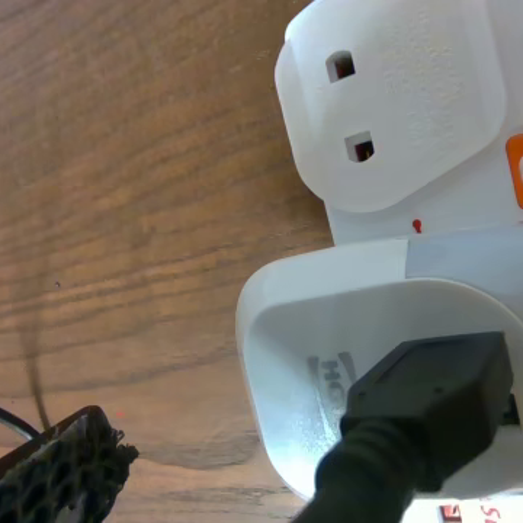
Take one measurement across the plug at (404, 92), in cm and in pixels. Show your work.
Actual size ~ 4.6 cm
Edges: (285, 119), (501, 71)
Size in the image = sqrt((501 - 285)**2 + (119 - 71)**2) = 221 px
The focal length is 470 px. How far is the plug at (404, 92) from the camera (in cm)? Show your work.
Distance from the camera = focal length * actual size / size in the image = 470 * 4.6 / 221 = 9.8 cm
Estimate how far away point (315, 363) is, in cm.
8.4
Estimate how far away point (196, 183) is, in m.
0.156
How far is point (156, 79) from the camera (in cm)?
15.6
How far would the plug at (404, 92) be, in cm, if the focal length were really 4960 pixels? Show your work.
Distance from the camera = focal length * actual size / size in the image = 4960 * 4.6 / 221 = 103.2 cm
